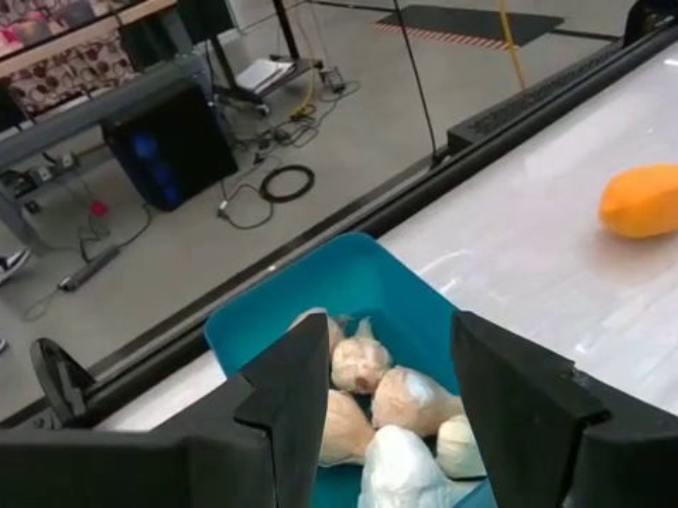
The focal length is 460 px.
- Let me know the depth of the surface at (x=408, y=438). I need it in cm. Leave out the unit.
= 22.8
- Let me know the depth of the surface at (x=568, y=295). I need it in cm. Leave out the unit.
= 32.0
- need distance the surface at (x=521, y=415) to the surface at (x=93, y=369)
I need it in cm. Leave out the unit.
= 188.8
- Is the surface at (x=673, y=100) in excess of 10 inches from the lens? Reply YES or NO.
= YES.
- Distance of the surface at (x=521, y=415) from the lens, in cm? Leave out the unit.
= 7.1
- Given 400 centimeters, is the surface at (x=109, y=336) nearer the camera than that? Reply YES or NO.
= YES.
